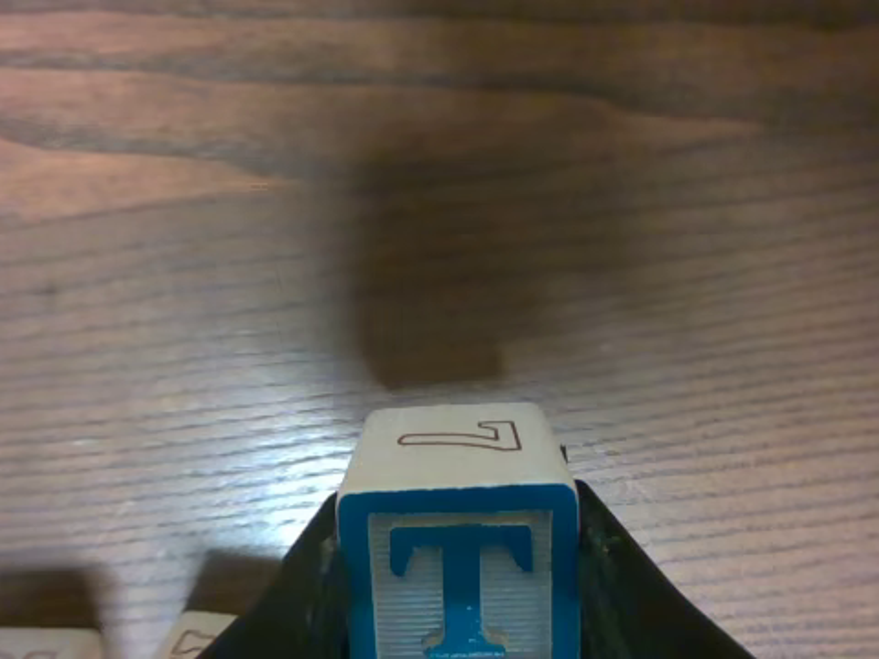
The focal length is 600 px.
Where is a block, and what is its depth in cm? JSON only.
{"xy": [456, 496], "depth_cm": 7.7}
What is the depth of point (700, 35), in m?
0.130
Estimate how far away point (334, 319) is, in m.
0.135
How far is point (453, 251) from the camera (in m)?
0.134
